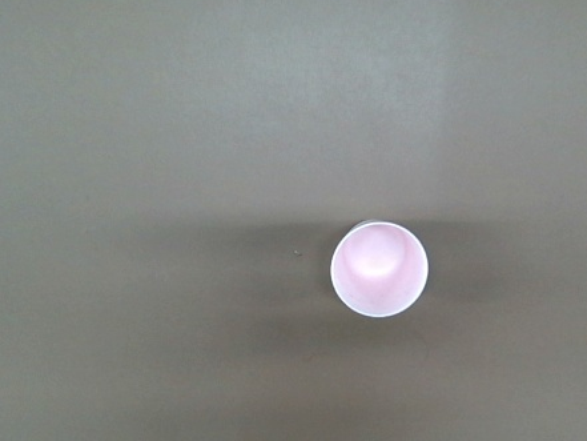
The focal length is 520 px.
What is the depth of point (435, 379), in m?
0.518
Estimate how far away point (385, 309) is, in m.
0.429
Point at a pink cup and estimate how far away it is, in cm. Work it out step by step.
Location: (380, 264)
Edge pixels: (345, 303), (413, 235)
Size in pixels = √((413 - 345)² + (303 - 235)²) = 96 px
Physical size ≈ 8.4 cm
Depth = focal length × physical size / size in pixels = 520 × 8.4 / 96 = 45.5 cm
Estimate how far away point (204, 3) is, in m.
0.423
